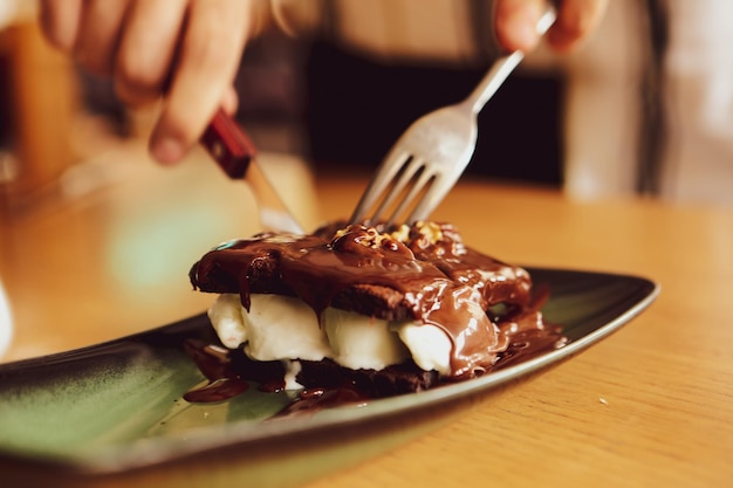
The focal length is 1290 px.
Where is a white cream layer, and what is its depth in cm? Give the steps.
Position in the image: (330, 338)
Edge pixels: (209, 315), (450, 352)
Span in the image = sqrt((450 - 209)^2 + (352 - 315)^2) = 244 px
Actual span ≈ 6.9 cm
Distance = focal length * actual span / span in the image = 1290 * 6.9 / 244 = 36.5 cm
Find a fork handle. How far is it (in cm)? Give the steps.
Position in the image: (502, 69)
Edge pixels: (468, 108), (554, 8)
Span in the image = sqrt((554 - 468)^2 + (108 - 8)^2) = 132 px
Actual span ≈ 4.6 cm
Distance = focal length * actual span / span in the image = 1290 * 4.6 / 132 = 45.0 cm
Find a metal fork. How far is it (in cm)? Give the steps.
Position in the image: (434, 152)
Edge pixels: (355, 222), (554, 9)
Span in the image = sqrt((554 - 355)^2 + (222 - 9)^2) = 291 px
Actual span ≈ 10.0 cm
Distance = focal length * actual span / span in the image = 1290 * 10.0 / 291 = 44.3 cm
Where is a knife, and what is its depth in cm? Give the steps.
Position in the image: (247, 170)
Edge pixels: (212, 118), (294, 233)
Span in the image = sqrt((294 - 212)^2 + (233 - 118)^2) = 141 px
Actual span ≈ 5.4 cm
Distance = focal length * actual span / span in the image = 1290 * 5.4 / 141 = 49.4 cm
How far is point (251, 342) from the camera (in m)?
0.376
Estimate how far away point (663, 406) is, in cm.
36.0
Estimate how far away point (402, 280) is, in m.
0.345
